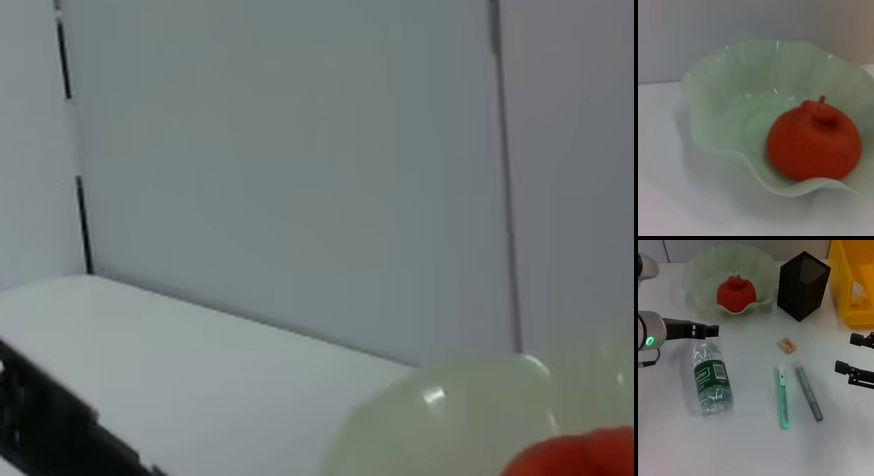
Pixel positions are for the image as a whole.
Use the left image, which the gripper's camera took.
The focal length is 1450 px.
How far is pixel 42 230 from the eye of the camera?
0.972 m

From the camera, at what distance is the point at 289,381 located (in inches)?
29.86

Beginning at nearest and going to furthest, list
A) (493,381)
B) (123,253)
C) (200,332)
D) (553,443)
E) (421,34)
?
(553,443) → (493,381) → (421,34) → (200,332) → (123,253)

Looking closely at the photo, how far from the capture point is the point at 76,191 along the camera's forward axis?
0.982 m

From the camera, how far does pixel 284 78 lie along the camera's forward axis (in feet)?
2.566

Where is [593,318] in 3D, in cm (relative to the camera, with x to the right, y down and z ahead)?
(12.0, 3.5, 65.7)

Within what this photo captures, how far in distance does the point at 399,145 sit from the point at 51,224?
13.27 inches

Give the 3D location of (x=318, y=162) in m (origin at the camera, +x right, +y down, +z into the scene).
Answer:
(0.001, -0.040, 0.777)

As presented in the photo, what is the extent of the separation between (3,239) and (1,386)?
55.6 centimetres

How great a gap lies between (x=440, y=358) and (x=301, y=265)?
0.107m

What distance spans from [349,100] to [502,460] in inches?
9.49

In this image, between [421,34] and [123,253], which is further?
[123,253]

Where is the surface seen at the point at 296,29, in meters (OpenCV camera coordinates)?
(-0.010, -0.110, 0.766)

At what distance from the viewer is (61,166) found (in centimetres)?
97.3

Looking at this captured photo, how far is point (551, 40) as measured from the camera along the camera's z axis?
0.637 metres

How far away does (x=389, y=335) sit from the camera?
30.12 inches

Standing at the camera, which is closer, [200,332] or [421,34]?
[421,34]

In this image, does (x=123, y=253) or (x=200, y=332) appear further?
(x=123, y=253)

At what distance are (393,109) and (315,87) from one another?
0.058m

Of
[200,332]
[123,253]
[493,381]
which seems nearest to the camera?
[493,381]

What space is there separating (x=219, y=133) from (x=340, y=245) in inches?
4.37

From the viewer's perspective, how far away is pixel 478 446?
566 millimetres

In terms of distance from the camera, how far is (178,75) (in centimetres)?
85.8
